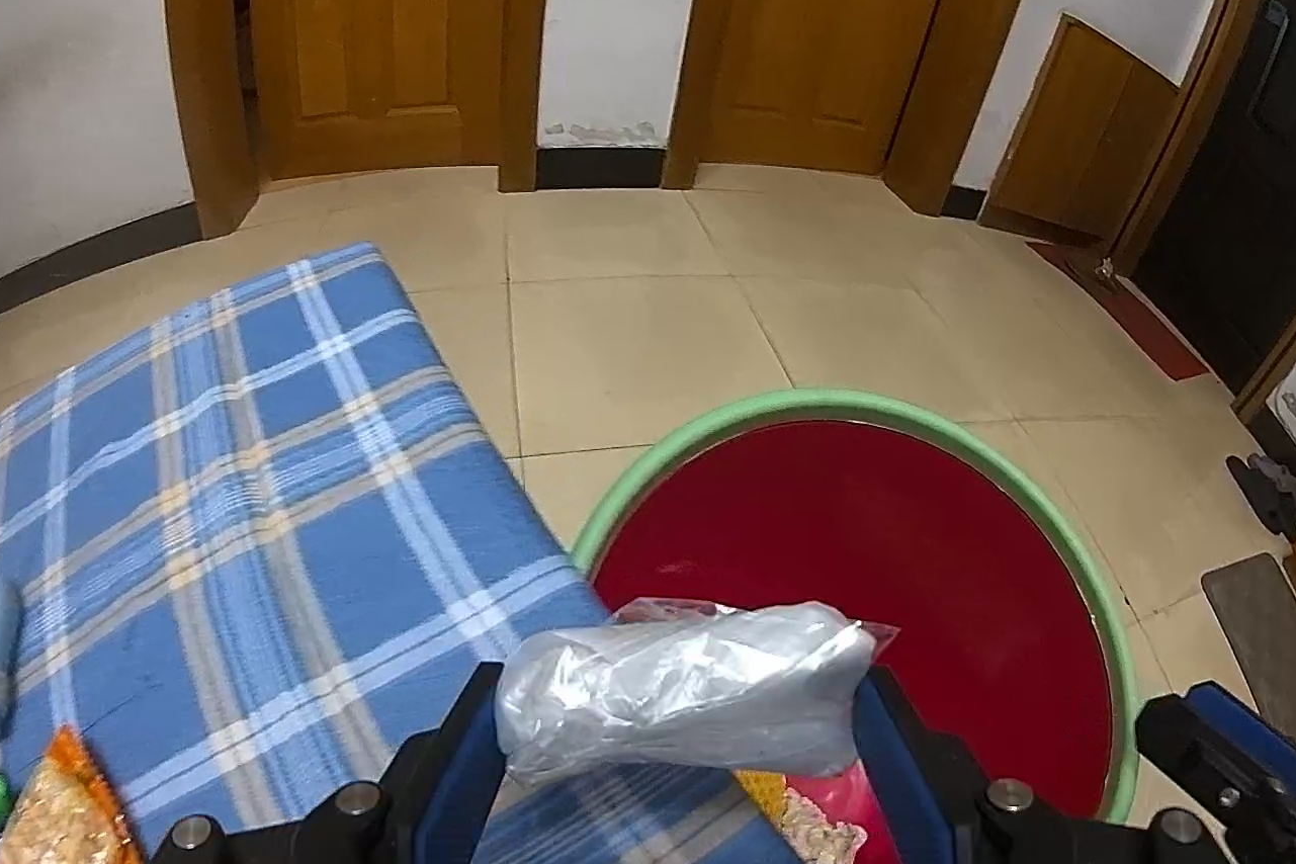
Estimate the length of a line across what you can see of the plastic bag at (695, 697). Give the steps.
Actual size ≈ 3.2 cm
Opposite edges: (694, 602), (696, 765)
Size in the image = √((696 − 694)² + (765 − 602)²) = 163 px
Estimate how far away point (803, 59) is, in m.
1.549
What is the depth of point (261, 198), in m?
1.379
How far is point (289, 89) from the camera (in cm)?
121.7
